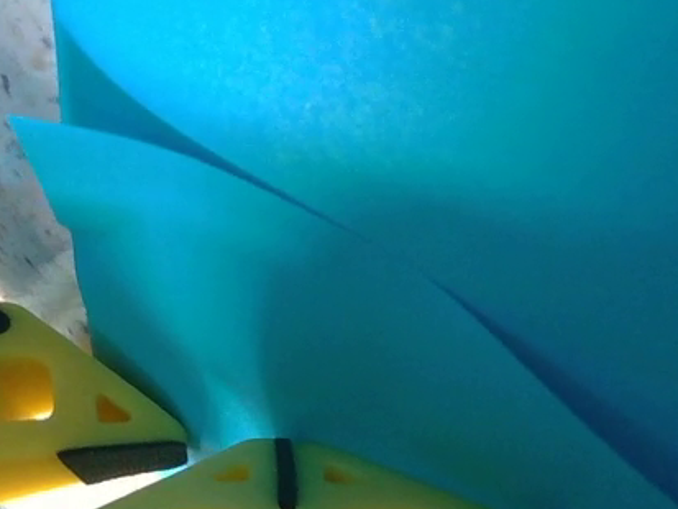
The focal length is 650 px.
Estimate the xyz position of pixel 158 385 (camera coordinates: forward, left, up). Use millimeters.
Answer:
(108, 31, -22)

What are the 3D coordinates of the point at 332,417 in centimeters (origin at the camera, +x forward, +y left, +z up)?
(8.2, 0.1, -2.1)

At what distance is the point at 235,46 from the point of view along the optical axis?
2.40 inches

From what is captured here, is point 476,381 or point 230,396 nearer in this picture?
point 476,381

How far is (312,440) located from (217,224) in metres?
0.033

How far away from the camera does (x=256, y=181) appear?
0.068 m

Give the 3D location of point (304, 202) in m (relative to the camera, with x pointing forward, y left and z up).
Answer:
(0.066, 0.004, 0.005)

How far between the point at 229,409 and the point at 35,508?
18.2 cm

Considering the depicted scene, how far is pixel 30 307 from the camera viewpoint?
5.24 inches

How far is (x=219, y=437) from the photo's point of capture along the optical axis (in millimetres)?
104

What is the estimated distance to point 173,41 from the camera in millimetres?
65

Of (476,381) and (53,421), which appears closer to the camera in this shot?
(476,381)

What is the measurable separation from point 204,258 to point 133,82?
23 millimetres

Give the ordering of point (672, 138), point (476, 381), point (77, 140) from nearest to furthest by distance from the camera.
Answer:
point (672, 138) < point (476, 381) < point (77, 140)

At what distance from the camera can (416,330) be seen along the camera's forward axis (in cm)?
6.6

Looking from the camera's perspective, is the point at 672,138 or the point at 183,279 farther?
the point at 183,279

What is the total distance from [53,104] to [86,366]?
0.144 feet

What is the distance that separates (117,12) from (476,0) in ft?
0.133

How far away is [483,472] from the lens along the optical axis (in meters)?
0.070

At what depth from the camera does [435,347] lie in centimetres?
6.6

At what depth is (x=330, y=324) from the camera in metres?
0.073

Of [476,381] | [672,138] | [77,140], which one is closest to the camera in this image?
[672,138]
